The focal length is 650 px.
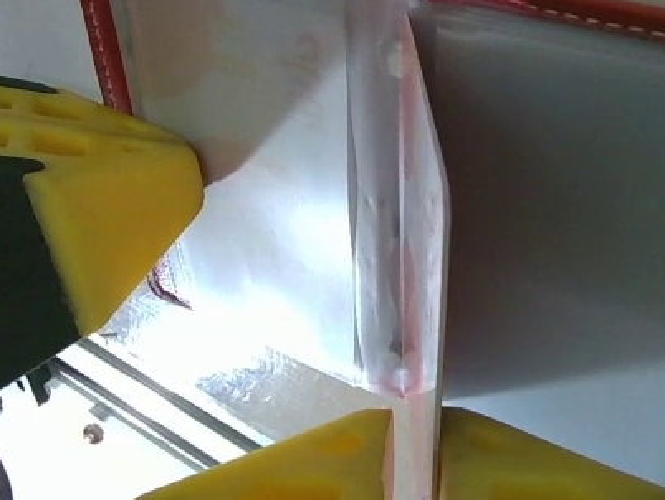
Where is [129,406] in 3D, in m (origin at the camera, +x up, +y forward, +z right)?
(-0.063, 0.280, -0.082)

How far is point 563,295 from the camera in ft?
0.371

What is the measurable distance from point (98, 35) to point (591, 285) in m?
0.118

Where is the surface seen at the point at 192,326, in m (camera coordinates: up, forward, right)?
(-0.024, 0.210, -0.043)

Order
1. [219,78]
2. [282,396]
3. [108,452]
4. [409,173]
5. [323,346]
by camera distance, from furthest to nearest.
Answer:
[108,452]
[282,396]
[323,346]
[219,78]
[409,173]

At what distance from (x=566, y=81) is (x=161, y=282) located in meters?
0.143

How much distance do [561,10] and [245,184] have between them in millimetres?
81

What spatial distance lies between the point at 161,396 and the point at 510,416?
0.517 ft

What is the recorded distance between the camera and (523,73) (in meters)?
0.095

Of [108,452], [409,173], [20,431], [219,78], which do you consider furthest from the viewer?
[20,431]

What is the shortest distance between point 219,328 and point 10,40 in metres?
0.097

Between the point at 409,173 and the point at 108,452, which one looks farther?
the point at 108,452

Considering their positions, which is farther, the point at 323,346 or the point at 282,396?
the point at 282,396

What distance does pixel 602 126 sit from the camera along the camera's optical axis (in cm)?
9.3

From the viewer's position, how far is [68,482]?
0.401m

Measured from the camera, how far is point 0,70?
0.192 metres

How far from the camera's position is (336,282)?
0.486 feet

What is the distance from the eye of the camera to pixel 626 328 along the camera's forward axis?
0.354 feet

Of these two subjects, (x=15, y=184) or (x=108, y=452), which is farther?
(x=108, y=452)

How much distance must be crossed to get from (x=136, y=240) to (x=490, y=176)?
0.241ft

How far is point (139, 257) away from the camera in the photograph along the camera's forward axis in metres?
0.140

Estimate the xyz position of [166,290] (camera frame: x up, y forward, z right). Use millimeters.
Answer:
(-12, 202, -49)

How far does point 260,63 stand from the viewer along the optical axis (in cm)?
12.5
